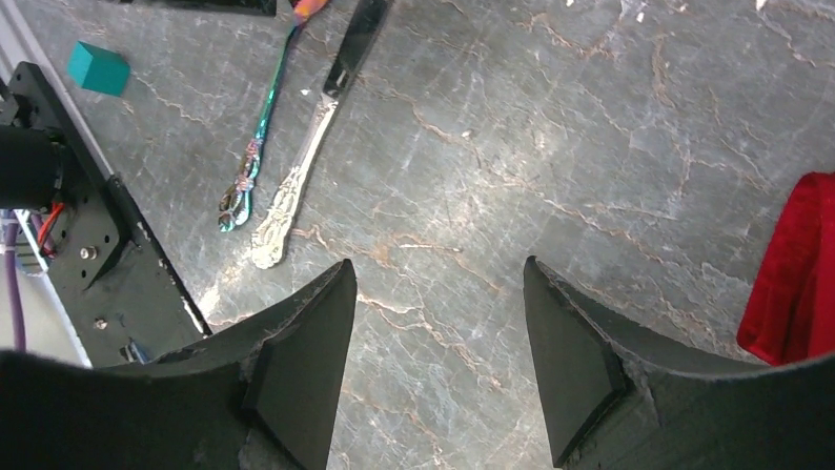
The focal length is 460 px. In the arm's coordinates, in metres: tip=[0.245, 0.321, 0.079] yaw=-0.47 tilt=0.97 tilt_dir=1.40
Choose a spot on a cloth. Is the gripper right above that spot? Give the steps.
Cloth: at (818, 307)
Spot straight below the gripper: (501, 257)
Error right in the picture ≈ 0.111 m
Error up in the picture ≈ -0.011 m
Picture right, in the arm's axes = (cos(yaw), sin(yaw)) = (cos(-0.47), sin(-0.47)) = (0.892, -0.453)
Picture up, in the arm's axes = (-sin(yaw), cos(yaw)) = (0.453, 0.892)
Move = error right × picture right + error up × picture up = 0.111 × (0.892, -0.453) + (-0.011) × (0.453, 0.892) = (0.094, -0.060) m
Target = tip + move = (0.245, 0.321) + (0.094, -0.060) = (0.339, 0.261) m
Length of the move = √(0.094² + (-0.060)²) = 0.112 m
Lined up (within 0.02 m)? 0.112 ≥ 0.02, so no
